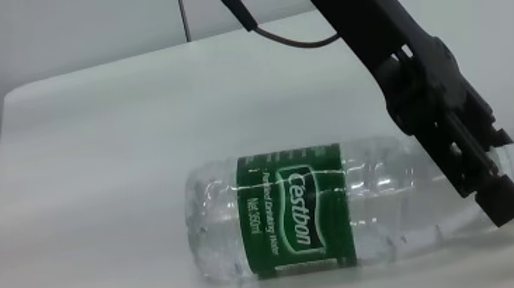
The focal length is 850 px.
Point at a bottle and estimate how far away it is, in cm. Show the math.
Position in the image: (370, 200)
Edge pixels: (328, 146), (346, 265)
Span in pixels = √((346 - 328)² + (265 - 146)²) = 120 px
Real span ≈ 6.1 cm
Distance from the camera = focal length · real span / span in pixels = 850 · 6.1 / 120 = 43.2 cm
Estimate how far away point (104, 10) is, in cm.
85.4
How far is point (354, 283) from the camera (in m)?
0.419
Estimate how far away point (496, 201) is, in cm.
38.5
